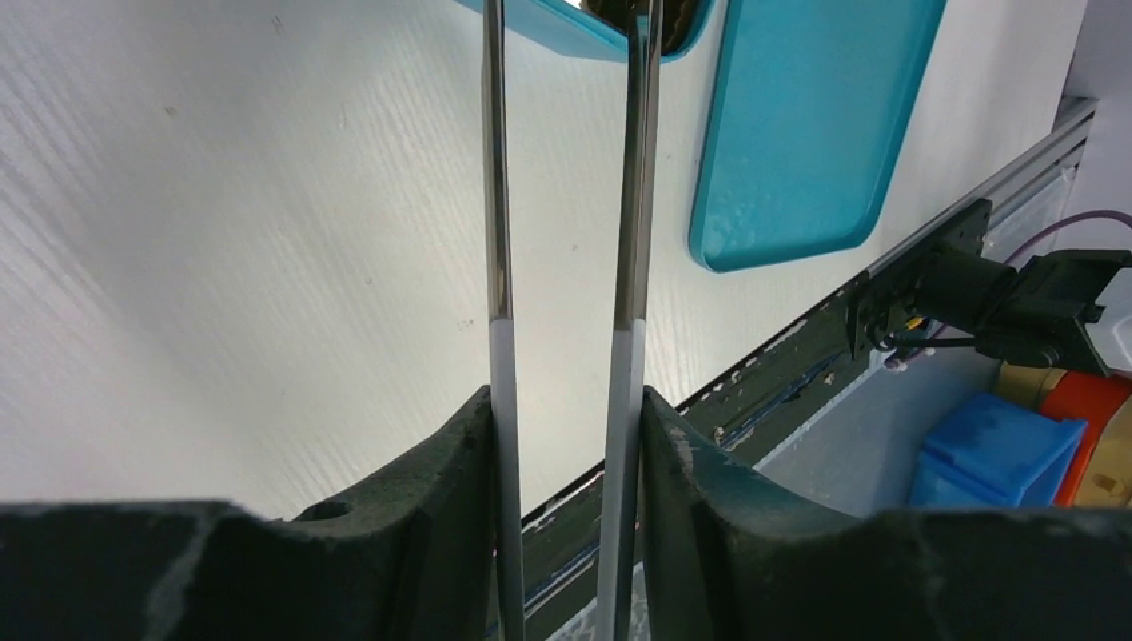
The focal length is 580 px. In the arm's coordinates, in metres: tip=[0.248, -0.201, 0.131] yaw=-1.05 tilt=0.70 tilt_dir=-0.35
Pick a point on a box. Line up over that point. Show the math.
Box: at (574, 27)
Where the gripper would land: (410, 259)
Offset right in the image ≈ 0.048 m
Offset up in the image ≈ 0.086 m
Image right, in the arm's axes = (cos(yaw), sin(yaw)) = (cos(-1.05), sin(-1.05)) = (0.498, -0.867)
Image up, in the arm's axes = (-sin(yaw), cos(yaw)) = (0.867, 0.498)
Move = offset right * image right + offset up * image up = 0.048 * (0.498, -0.867) + 0.086 * (0.867, 0.498) = (0.098, 0.001) m
New position = tip + move = (0.248, -0.201) + (0.098, 0.001) = (0.346, -0.200) m
Distance to move = sqrt(0.098^2 + 0.001^2) = 0.098 m
Lined up to begin with (within 0.02 m)? 0.098 >= 0.02, so no
